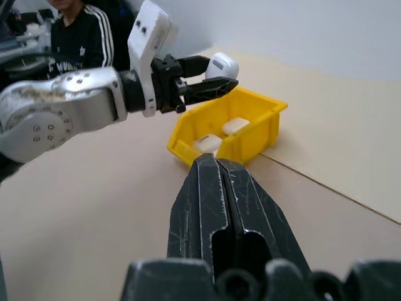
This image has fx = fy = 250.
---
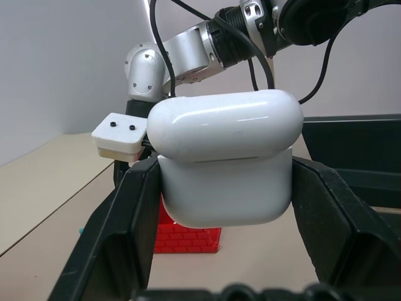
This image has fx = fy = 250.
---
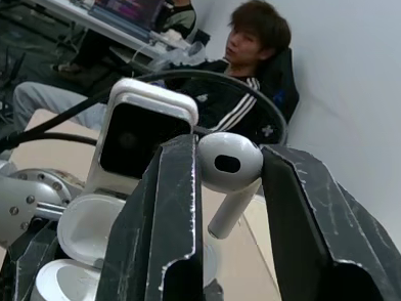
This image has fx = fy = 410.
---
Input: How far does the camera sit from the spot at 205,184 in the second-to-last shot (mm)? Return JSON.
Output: {"estimate_mm": 90}
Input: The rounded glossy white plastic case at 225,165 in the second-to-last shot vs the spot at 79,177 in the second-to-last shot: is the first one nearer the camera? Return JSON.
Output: {"estimate": true}
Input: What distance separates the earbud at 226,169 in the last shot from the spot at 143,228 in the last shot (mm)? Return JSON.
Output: {"estimate_mm": 40}
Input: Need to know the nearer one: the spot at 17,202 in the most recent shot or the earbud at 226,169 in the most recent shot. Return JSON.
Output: {"estimate": "earbud at 226,169 in the most recent shot"}
